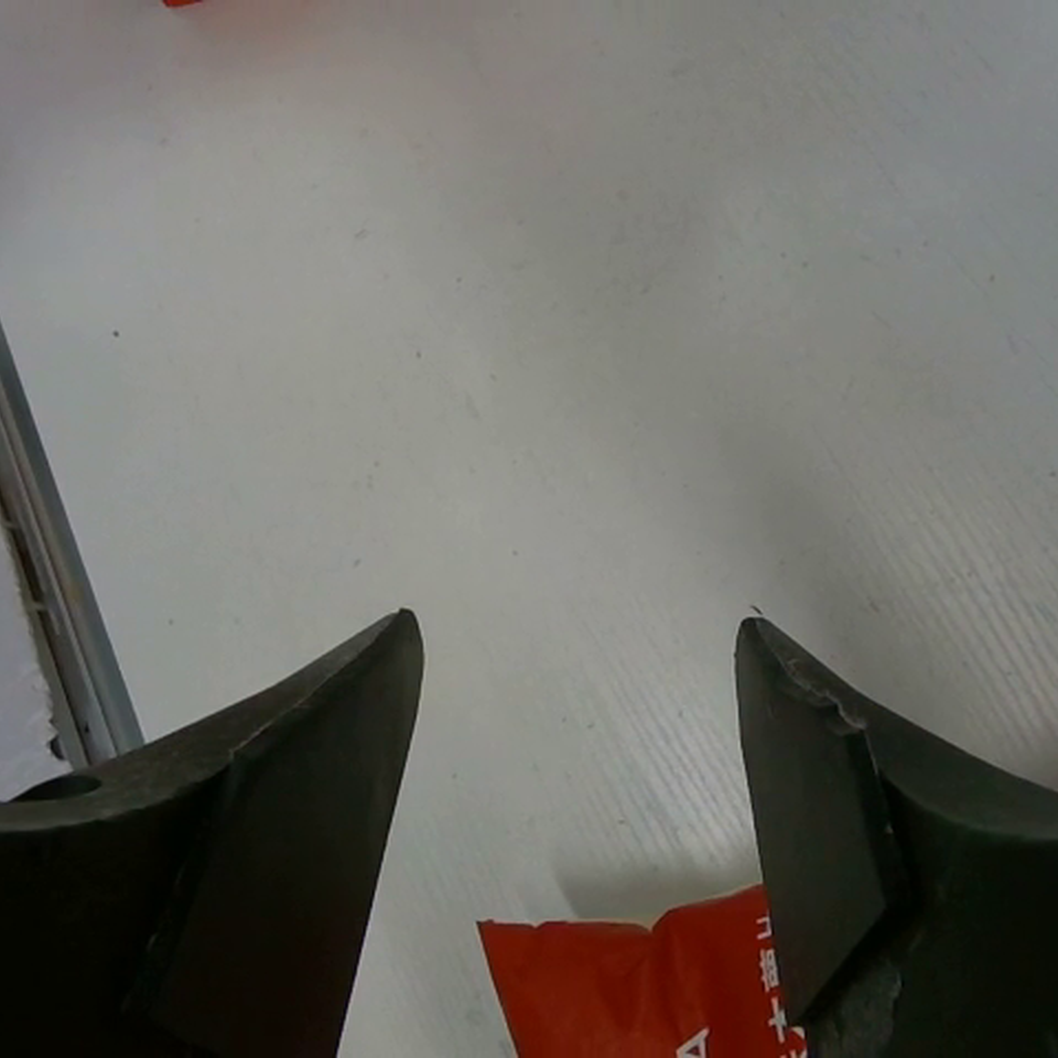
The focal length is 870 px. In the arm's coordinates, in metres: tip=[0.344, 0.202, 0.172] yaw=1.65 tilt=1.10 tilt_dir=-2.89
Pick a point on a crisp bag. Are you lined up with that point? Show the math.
Crisp bag: at (684, 986)
Where the gripper would land if lowered vertically: (746, 671)
Gap right in the image ≈ -0.008 m
Gap up in the image ≈ -0.086 m
Image right, in the arm's axes = (cos(yaw), sin(yaw)) = (cos(1.65), sin(1.65)) = (-0.079, 0.997)
Image up, in the arm's axes = (-sin(yaw), cos(yaw)) = (-0.997, -0.079)
Move = gap right · image right + gap up · image up = -0.008 · (-0.079, 0.997) + (-0.086) · (-0.997, -0.079) = (0.086, -0.001) m
Goal = tip + move = (0.344, 0.202) + (0.086, -0.001) = (0.430, 0.201) m
Length of the move = √(0.086² + (-0.001)²) = 0.086 m
Lined up (within 0.02 m)? 0.086 ≥ 0.02, so no
